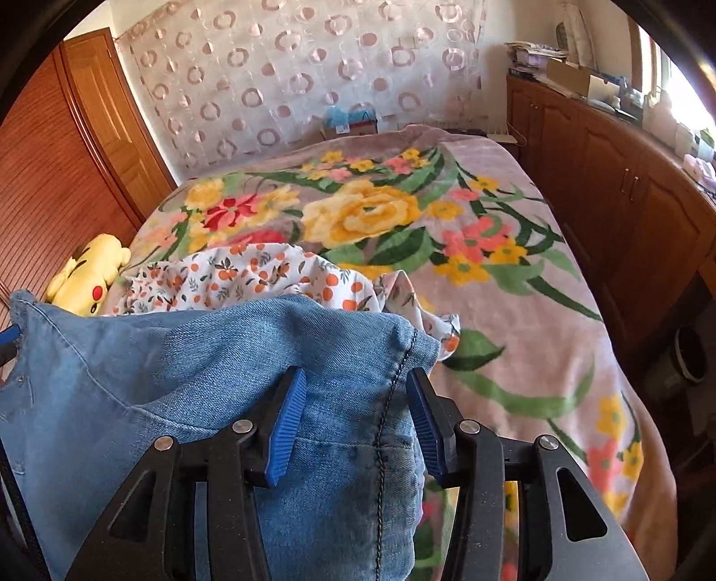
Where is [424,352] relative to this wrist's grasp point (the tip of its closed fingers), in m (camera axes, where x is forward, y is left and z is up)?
(0.004, -0.031, 0.014)

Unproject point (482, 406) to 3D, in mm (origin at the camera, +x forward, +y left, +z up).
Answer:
(357, -177, -142)

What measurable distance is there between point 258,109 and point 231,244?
4.205ft

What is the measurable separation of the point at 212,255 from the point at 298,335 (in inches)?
22.44

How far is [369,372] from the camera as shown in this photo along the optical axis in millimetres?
129

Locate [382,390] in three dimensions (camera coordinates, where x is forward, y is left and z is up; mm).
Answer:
(124, -11, -38)

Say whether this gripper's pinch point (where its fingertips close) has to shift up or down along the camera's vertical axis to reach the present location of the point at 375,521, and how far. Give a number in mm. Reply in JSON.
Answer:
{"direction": "down", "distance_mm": 47}

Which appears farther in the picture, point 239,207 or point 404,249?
point 239,207

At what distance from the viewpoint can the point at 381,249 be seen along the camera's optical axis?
1.885 ft

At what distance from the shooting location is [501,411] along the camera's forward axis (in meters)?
0.344

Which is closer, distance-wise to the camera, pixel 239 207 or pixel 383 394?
pixel 383 394

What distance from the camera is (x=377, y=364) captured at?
0.428 ft

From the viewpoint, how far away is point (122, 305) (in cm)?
56.7

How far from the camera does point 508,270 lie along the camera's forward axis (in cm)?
49.6

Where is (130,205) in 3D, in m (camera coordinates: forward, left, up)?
(0.888, 1.007, 0.450)

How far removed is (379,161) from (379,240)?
411mm

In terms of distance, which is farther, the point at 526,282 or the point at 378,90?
the point at 378,90

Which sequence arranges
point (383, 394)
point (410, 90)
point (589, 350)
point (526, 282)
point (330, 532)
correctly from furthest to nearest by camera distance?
point (410, 90) → point (526, 282) → point (589, 350) → point (383, 394) → point (330, 532)

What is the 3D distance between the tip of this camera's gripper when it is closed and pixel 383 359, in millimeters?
16

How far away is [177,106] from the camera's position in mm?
1238

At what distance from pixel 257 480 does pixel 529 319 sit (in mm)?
484

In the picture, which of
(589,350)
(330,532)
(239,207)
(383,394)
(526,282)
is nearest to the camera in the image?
(330,532)

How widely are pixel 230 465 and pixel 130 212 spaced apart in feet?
4.460

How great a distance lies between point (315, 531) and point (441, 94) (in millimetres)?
1836

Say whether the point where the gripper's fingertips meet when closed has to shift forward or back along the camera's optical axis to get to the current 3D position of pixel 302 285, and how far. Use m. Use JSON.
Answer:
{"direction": "forward", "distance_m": 0.335}

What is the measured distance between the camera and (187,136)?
4.757ft

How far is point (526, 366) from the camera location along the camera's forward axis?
375mm
